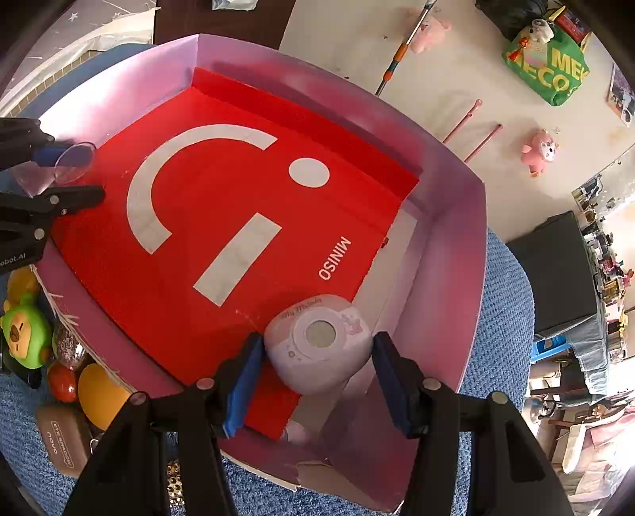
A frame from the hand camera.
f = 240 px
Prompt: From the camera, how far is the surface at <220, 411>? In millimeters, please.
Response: 67

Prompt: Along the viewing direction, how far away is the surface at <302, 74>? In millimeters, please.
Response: 146

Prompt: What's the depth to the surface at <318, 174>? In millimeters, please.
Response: 177

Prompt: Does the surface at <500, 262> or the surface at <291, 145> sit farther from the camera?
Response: surface at <500, 262>

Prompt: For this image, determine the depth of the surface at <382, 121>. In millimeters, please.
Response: 154

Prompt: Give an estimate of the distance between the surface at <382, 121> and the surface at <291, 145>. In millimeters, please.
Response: 77

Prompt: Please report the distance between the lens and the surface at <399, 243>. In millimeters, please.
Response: 183

